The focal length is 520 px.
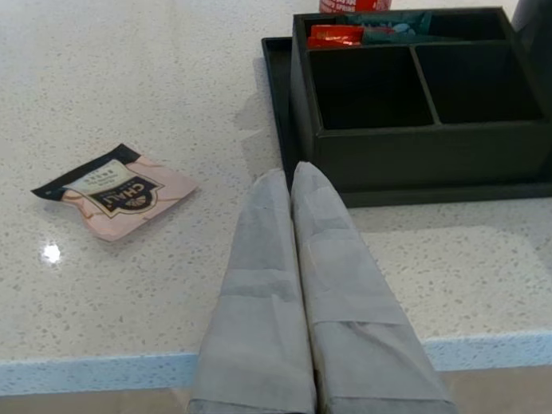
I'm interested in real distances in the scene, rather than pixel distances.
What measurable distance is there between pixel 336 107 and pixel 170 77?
0.613 ft

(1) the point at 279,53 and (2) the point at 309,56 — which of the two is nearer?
(2) the point at 309,56

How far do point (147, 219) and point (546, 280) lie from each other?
0.264 meters

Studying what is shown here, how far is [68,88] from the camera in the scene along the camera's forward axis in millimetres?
483

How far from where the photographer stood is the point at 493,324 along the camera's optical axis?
12.35 inches

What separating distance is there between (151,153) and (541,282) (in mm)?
296

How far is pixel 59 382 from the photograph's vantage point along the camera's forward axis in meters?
0.300

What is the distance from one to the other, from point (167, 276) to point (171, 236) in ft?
0.114

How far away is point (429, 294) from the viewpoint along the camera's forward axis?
32.7 cm

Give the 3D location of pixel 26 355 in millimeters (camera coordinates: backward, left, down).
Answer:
(-286, 144, 85)

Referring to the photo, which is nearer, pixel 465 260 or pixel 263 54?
pixel 465 260

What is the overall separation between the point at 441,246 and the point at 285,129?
0.157m

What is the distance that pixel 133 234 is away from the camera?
1.163 feet

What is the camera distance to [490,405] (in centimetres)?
117.0

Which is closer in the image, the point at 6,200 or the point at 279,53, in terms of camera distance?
the point at 6,200

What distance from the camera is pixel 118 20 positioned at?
58.4cm

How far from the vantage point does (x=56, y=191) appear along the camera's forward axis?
0.366 m

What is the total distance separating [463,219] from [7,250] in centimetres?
31.6

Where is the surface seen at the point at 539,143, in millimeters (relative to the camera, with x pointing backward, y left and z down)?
(-352, -171, -42)

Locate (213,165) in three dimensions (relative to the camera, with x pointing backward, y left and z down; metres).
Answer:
(-0.410, 0.051, -0.033)

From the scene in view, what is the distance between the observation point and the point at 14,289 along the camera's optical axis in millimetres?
318
